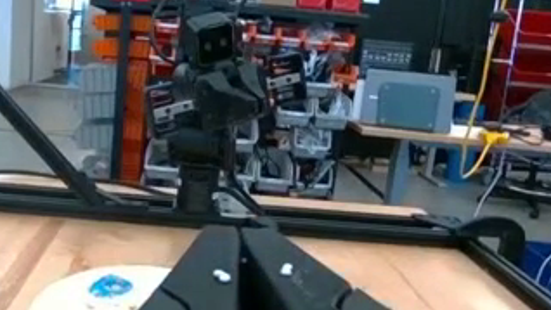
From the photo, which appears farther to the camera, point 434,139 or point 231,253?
point 434,139

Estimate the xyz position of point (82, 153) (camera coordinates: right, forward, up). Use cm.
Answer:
(-91.4, 254.3, 0.8)

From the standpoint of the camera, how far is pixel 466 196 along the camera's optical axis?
3.49 meters

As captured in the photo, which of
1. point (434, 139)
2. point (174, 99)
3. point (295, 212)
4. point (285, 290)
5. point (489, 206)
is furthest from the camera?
point (489, 206)

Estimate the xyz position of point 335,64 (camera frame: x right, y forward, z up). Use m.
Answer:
(0.214, 2.173, 0.341)

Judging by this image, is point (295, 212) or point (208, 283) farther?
point (295, 212)

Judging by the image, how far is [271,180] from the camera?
2.14 metres

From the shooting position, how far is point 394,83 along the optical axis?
2.19 meters

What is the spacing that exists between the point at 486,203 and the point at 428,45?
1.05 metres

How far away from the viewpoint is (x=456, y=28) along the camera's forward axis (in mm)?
3823

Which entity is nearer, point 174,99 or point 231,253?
point 231,253

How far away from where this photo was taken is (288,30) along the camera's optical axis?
211.8 centimetres

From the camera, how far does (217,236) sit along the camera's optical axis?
0.09 metres

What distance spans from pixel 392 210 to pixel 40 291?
540 mm

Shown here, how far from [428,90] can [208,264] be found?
218.9 centimetres

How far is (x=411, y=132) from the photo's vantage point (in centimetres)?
214.7

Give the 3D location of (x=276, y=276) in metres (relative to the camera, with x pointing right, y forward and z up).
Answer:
(0.000, 0.078, -0.017)

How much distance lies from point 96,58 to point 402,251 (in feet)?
6.80

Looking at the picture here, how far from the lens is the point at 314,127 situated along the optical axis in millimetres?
2128

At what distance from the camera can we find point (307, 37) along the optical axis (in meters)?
2.12

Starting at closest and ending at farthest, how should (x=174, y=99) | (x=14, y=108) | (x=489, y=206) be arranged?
1. (x=174, y=99)
2. (x=14, y=108)
3. (x=489, y=206)

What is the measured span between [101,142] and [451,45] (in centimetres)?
242.8

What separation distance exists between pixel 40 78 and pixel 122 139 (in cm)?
281.3
